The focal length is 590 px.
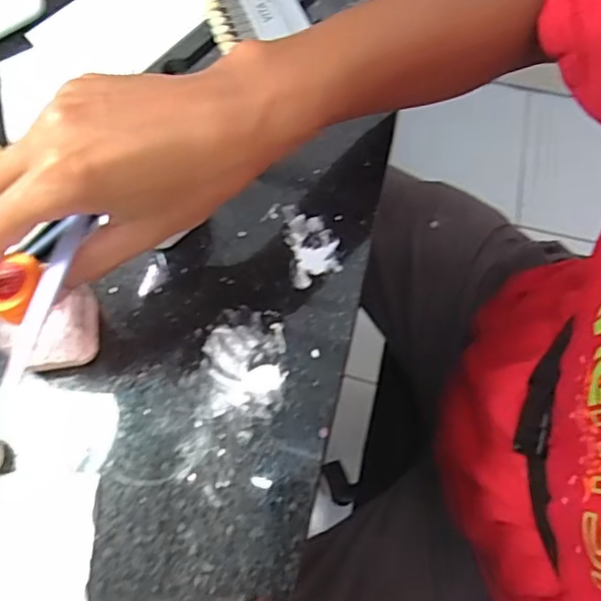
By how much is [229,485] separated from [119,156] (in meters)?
0.175

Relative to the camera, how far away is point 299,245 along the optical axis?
0.362 m

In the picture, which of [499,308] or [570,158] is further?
[570,158]

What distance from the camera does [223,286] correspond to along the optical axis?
0.351 metres

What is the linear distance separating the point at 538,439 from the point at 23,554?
0.323 meters

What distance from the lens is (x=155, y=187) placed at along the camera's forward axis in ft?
0.774

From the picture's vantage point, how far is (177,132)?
0.231 meters

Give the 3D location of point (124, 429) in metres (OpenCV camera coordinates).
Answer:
(-0.092, 0.064, 0.318)

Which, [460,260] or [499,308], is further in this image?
[460,260]

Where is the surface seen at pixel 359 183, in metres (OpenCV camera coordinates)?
(0.038, -0.078, 0.382)

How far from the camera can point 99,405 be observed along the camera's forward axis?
1.051 ft

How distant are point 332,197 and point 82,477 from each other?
212 millimetres

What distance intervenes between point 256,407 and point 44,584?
127 mm

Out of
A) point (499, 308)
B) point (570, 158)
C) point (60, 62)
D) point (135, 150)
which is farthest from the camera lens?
point (570, 158)

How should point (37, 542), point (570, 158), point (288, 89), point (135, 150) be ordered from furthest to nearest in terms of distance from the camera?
point (570, 158)
point (37, 542)
point (288, 89)
point (135, 150)

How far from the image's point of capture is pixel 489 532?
472 mm

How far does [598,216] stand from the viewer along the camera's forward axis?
0.965 m

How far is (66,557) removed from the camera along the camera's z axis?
11.77 inches

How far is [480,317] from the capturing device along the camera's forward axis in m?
0.574

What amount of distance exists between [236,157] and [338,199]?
5.54 inches

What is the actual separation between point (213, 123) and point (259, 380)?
0.149 metres

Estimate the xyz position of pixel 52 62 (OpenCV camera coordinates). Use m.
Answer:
(-0.194, -0.186, 0.424)

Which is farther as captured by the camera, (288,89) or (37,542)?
(37,542)
